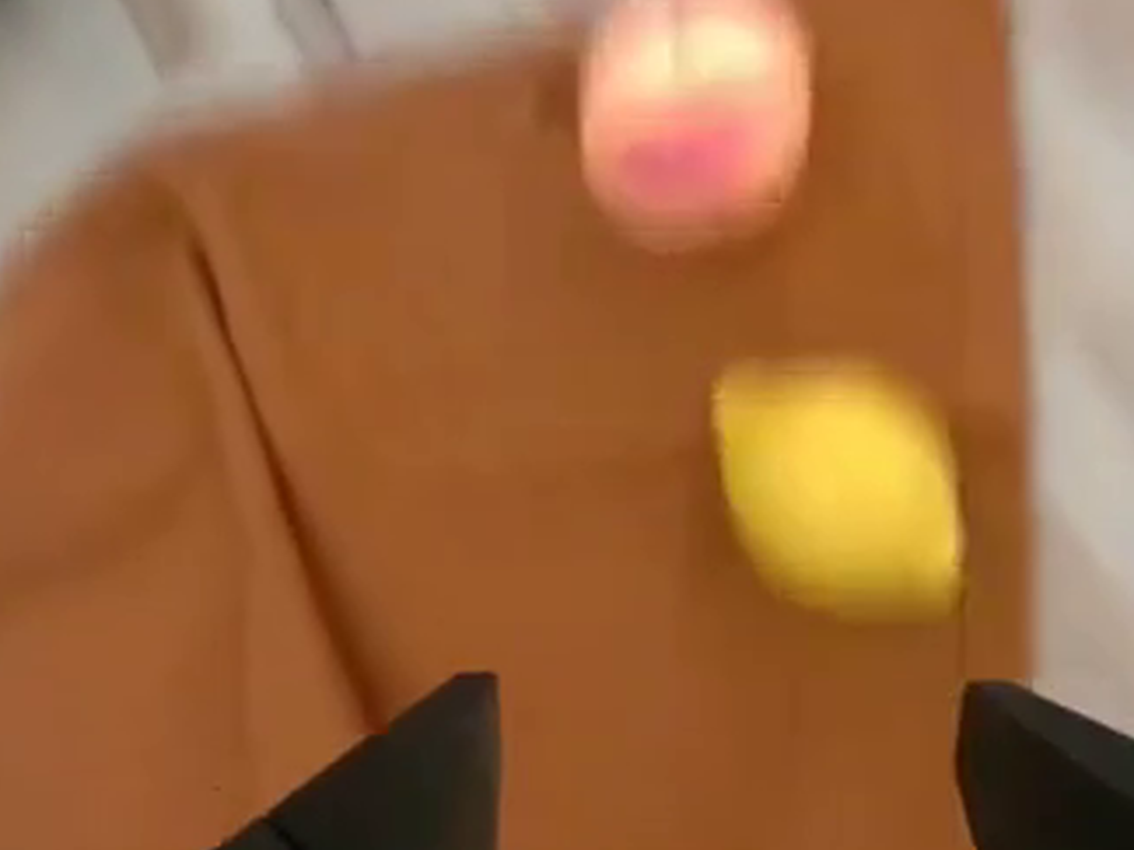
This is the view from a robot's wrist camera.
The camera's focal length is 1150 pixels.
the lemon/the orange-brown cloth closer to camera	The lemon
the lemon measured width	4.6 cm
